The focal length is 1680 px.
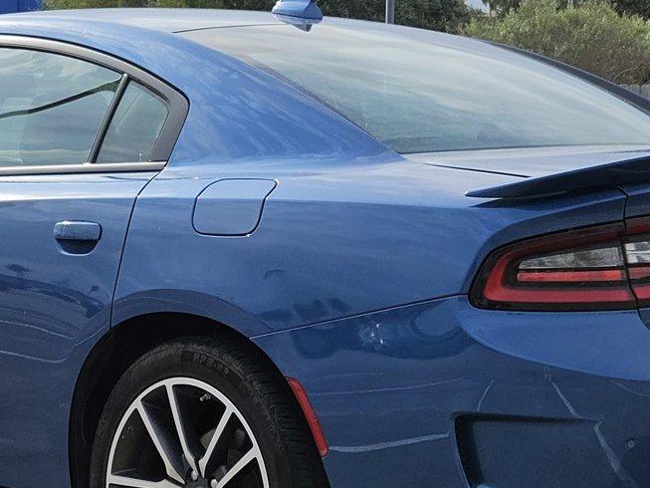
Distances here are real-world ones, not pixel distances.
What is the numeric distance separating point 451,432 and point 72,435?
1.17 metres

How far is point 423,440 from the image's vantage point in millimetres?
3471

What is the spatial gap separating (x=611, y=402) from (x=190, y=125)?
4.40 ft

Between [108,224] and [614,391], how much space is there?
1.36m

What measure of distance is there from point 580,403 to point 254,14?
2.18m

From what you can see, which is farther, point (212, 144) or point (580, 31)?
point (580, 31)

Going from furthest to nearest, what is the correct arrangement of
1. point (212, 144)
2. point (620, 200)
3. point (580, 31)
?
point (580, 31) → point (212, 144) → point (620, 200)

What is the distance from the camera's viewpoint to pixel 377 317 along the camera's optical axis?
3.52 meters

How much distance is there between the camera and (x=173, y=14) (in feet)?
15.9

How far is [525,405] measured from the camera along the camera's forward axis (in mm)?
3353

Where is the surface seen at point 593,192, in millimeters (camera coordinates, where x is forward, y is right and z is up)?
(3443, 545, 104)

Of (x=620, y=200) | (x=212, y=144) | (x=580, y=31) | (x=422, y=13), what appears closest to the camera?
(x=620, y=200)

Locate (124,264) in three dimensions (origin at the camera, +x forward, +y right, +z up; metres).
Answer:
(3.98, -0.48, -0.05)

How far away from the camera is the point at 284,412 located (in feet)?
12.1

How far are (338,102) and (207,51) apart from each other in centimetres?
42

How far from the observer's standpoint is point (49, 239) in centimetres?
417

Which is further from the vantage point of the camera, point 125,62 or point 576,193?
point 125,62

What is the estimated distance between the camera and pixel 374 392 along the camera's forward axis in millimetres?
3522

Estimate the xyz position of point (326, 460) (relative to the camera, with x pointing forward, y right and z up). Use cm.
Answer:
(362, 0, -47)

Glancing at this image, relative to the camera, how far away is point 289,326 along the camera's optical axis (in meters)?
3.65

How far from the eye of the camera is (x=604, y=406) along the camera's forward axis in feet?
10.9

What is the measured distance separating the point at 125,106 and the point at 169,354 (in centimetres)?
75

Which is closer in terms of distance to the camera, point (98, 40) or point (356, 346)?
point (356, 346)
